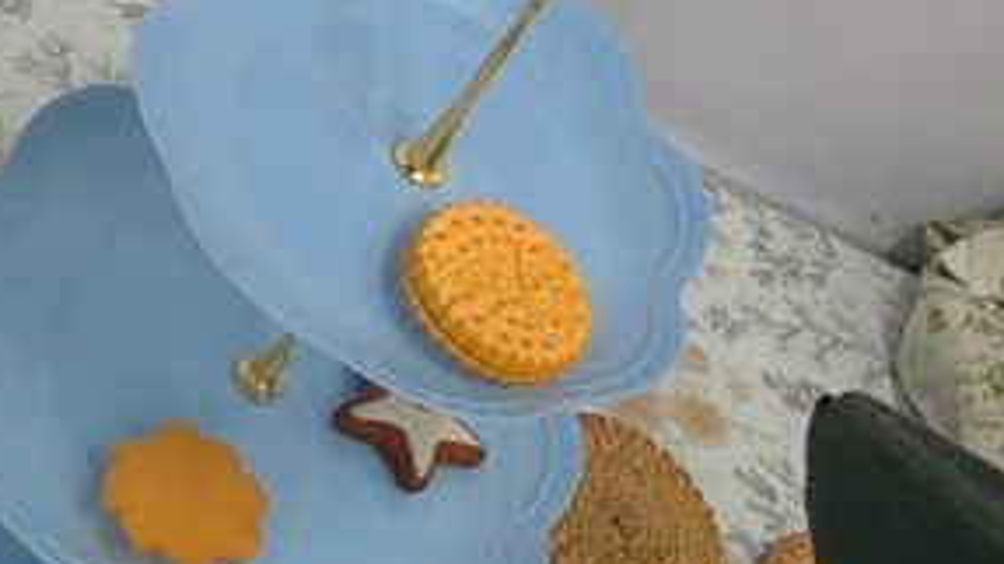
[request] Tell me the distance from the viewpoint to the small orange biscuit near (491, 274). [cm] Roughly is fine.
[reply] 35
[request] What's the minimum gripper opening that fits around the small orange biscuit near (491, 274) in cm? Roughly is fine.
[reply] 5
